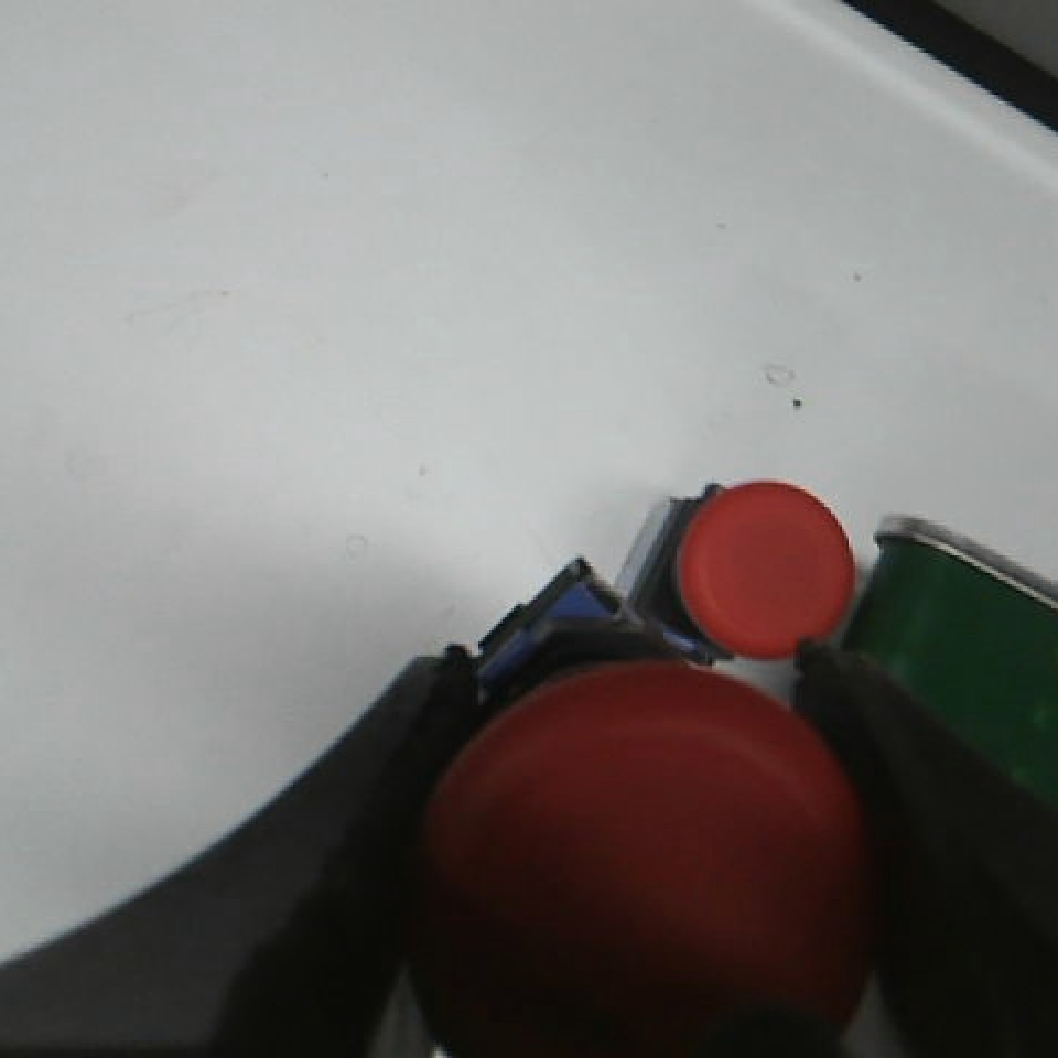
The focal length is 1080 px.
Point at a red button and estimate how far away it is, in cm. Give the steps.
Position in the image: (763, 556)
Endpoints: (686, 609), (840, 528)
Span in the image = sqrt((840 - 686)**2 + (609 - 528)**2) = 174 px
Actual span ~ 3.8 cm
Distance from the camera = focal length * actual span / span in the image = 1080 * 3.8 / 174 = 23.6 cm
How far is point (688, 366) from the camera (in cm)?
30.6
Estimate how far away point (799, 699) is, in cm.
12.4
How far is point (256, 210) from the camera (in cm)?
28.5
